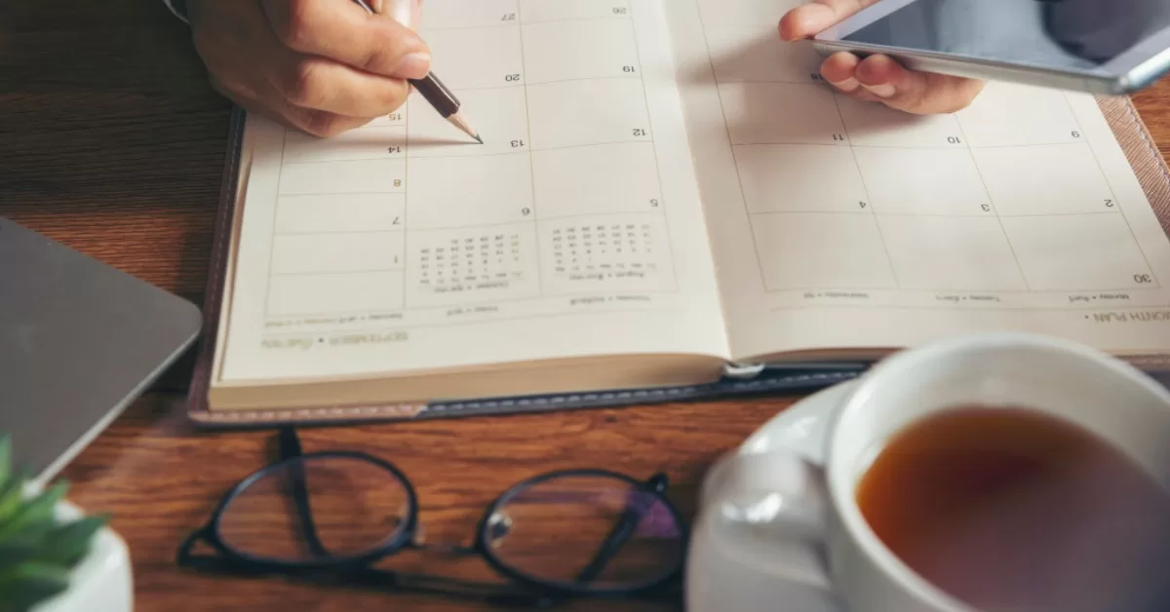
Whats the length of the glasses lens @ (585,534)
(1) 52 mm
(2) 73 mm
(1) 52 mm
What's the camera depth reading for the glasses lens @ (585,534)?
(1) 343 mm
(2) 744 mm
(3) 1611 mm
(1) 343 mm
